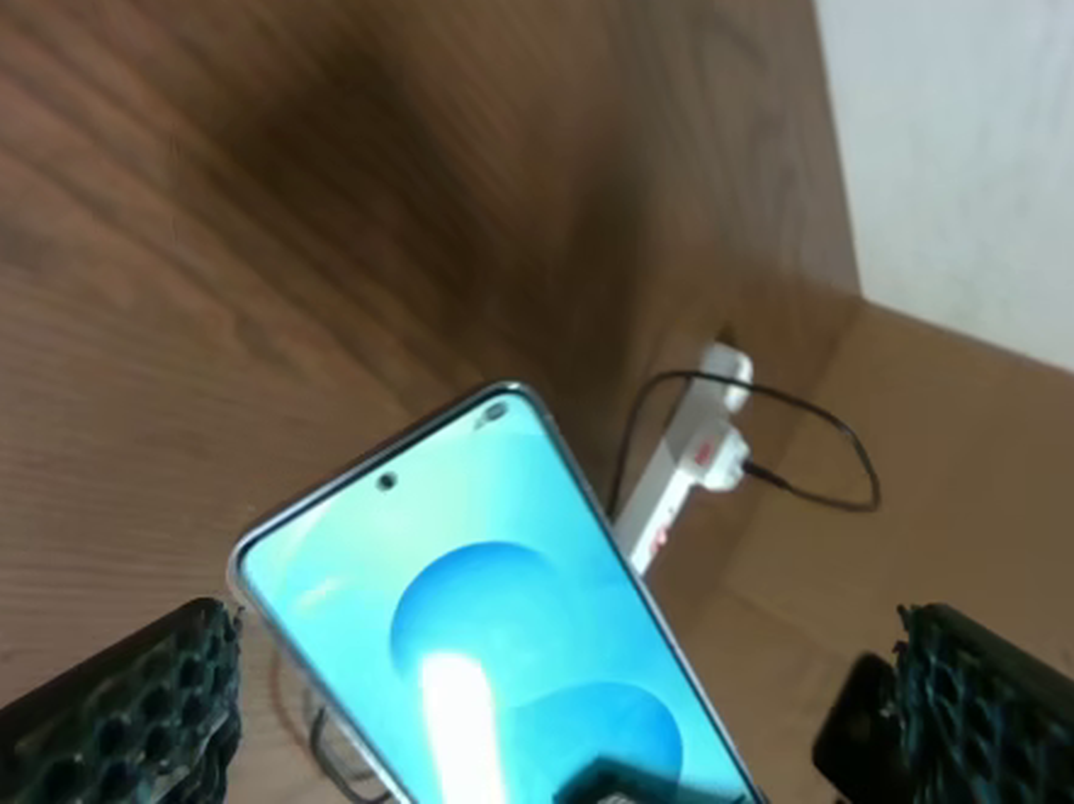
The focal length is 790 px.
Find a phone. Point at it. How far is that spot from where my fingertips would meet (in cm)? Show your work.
Where the fingertips would meet: pixel (557, 647), depth ~ 9.5 cm
Phone: pixel (443, 586), depth ~ 16.4 cm
Ahead = object depth - fingertip depth = 16.4 - 9.5 = 6.9 cm
Right of the fingertips ~ -2.4 cm
Down from the fingertips ~ 1.2 cm
Distance = sqrt(ahead**2 + right**2 + down**2) = sqrt(6.9**2 + (-2.4)**2 + 1.2**2) = 7.4 cm
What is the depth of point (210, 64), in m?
0.211
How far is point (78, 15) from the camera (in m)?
0.181
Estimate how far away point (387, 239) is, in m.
0.293
